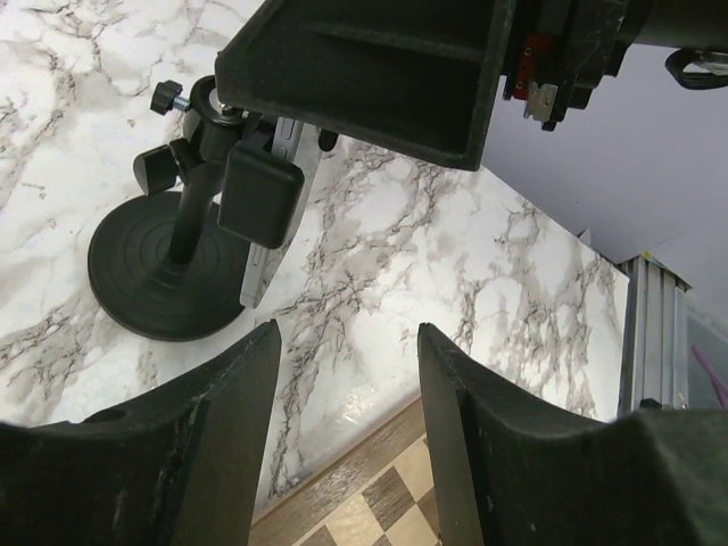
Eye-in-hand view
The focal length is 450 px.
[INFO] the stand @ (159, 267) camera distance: 12.0 inches.
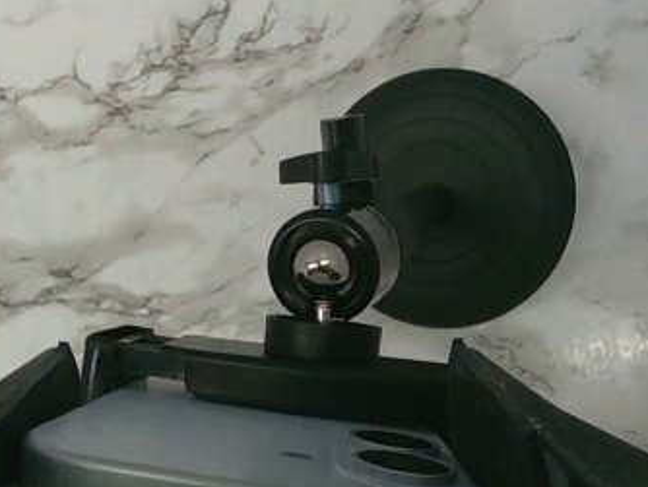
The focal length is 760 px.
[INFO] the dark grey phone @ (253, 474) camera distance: 4.4 inches.
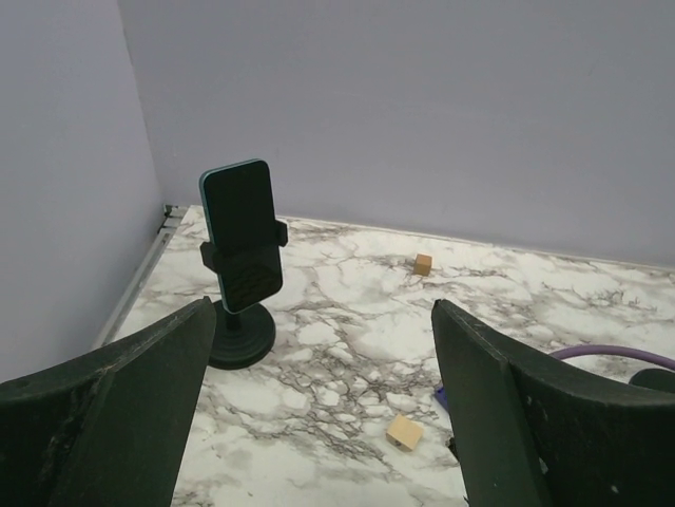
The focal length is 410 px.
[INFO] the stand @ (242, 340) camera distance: 21.4 inches.
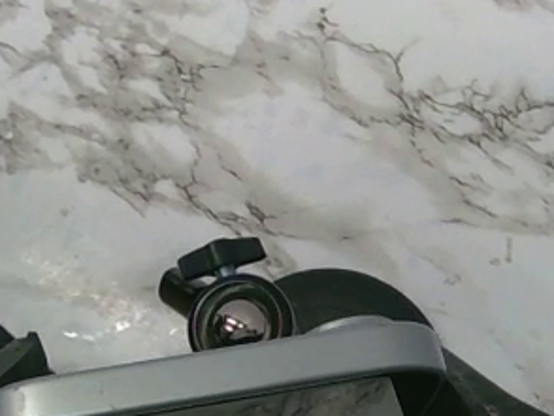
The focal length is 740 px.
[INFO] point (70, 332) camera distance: 15.0 inches.
